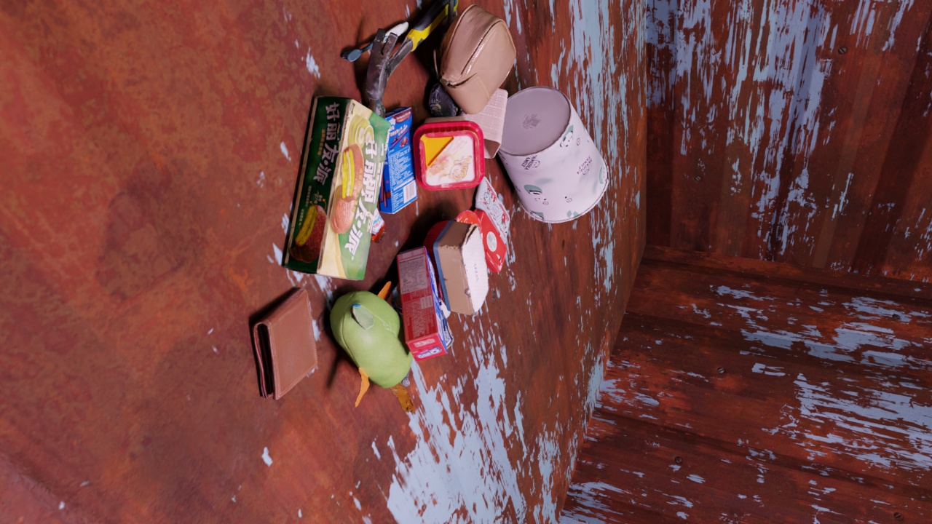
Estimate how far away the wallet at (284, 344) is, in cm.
89.9
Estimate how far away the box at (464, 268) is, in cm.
120.0
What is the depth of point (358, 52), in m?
0.991
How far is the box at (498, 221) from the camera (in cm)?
149.8
